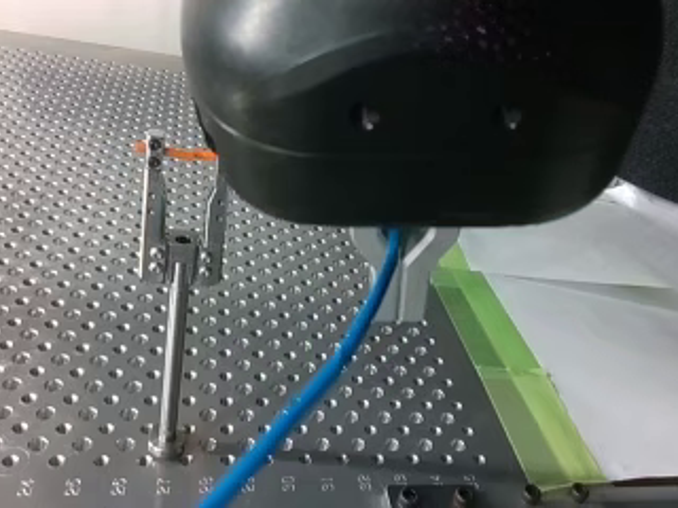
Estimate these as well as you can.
For this image, determine the depth of pixel 115,130.
A: 624 millimetres
B: 298 millimetres
C: 143 millimetres
D: 68 millimetres
A
For this image, determine the depth of pixel 117,360.
A: 691 millimetres
B: 368 millimetres
C: 196 millimetres
B
For this image, determine the depth of pixel 587,401.
A: 423 millimetres
B: 731 millimetres
A
For this image, determine the depth of pixel 581,212.
A: 1476 millimetres
B: 354 millimetres
C: 723 millimetres
D: 174 millimetres
C
